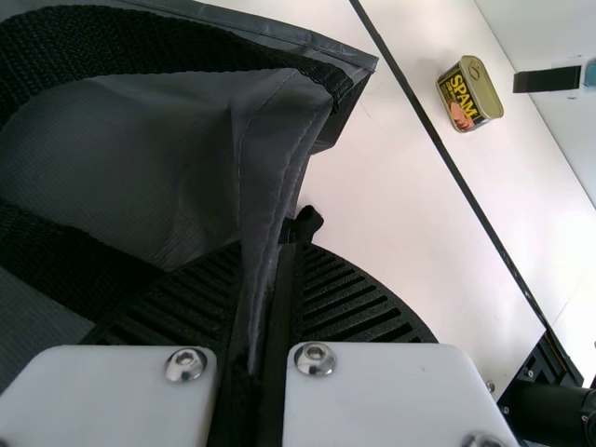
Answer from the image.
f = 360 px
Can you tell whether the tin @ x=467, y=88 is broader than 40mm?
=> yep
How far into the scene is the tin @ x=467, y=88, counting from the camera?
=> 46.1cm
